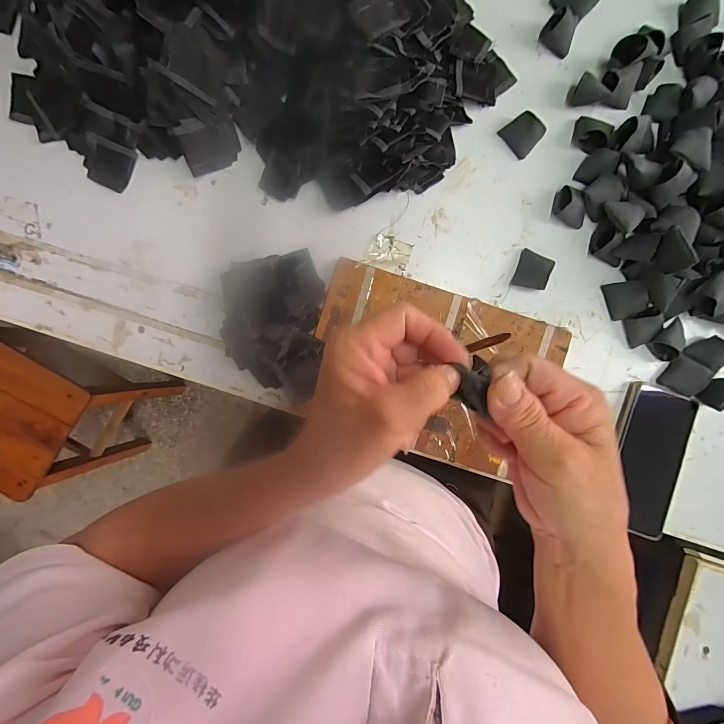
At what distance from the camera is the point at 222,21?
35.8 cm

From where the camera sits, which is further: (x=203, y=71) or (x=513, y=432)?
(x=203, y=71)

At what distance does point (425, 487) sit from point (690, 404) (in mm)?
318

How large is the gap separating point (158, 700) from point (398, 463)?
0.992 ft

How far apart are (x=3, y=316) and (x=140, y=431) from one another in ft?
2.883

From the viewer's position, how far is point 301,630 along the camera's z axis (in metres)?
0.173

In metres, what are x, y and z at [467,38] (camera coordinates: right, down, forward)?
(0.119, -0.363, 0.403)

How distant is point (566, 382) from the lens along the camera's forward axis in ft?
0.603

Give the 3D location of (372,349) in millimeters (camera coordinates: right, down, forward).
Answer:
(5, -6, 180)

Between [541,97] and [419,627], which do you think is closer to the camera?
[419,627]

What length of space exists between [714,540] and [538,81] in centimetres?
57.0

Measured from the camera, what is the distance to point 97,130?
1.300 feet

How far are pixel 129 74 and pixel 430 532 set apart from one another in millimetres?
530

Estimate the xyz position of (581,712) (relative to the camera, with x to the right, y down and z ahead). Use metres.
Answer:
(0.112, 0.179, 0.183)

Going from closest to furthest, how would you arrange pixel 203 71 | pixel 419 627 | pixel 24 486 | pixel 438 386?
pixel 438 386
pixel 419 627
pixel 203 71
pixel 24 486

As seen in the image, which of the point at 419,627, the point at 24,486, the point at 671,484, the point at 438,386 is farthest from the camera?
the point at 24,486

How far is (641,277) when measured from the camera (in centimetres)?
39.5

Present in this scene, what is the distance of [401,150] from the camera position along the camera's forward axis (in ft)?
1.232

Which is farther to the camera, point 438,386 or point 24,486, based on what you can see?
point 24,486

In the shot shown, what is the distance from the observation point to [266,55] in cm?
39.7

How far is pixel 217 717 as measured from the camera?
0.456 feet

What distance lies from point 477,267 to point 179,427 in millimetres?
1107

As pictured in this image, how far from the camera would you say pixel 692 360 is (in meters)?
0.412
